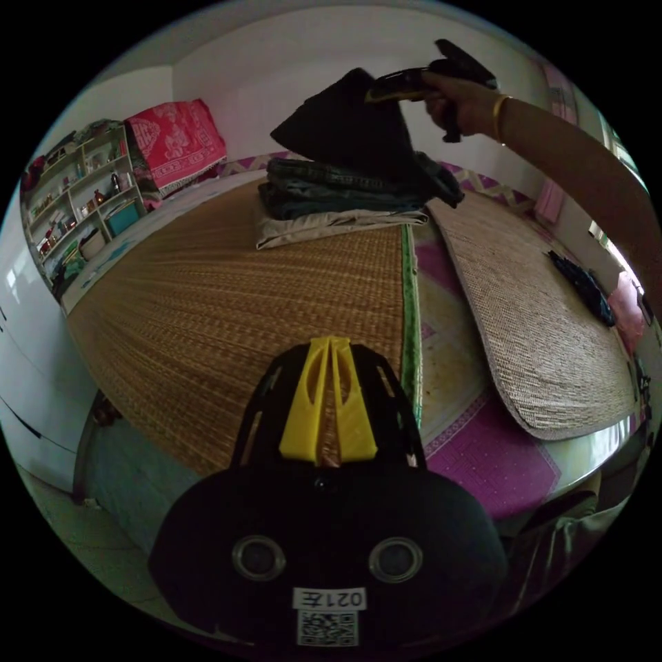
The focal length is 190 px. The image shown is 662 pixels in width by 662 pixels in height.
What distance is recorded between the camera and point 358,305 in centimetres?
26.8

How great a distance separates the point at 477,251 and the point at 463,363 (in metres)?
0.389

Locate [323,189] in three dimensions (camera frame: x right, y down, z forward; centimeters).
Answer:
(-2.5, -32.2, 35.6)

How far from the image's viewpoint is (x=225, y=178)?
1.498 m

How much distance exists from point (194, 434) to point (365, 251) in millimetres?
396

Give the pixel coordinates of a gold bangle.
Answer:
(496, 118)

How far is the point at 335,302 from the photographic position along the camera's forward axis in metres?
0.271

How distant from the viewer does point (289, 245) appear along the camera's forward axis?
371 millimetres

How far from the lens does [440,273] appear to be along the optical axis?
0.362 meters

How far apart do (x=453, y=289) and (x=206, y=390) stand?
16.86 inches

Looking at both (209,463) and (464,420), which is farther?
(464,420)

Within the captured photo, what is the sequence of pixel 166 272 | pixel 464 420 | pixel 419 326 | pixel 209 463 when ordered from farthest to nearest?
pixel 166 272 > pixel 419 326 > pixel 464 420 > pixel 209 463

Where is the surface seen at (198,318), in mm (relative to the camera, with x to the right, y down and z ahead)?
(-205, -27, 252)

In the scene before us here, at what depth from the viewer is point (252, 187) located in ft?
2.817

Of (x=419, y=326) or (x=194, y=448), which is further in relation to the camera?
(x=419, y=326)

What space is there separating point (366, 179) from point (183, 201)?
1.667m

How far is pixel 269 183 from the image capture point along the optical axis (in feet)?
1.352

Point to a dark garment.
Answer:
(583, 283)

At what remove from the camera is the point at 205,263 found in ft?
1.149
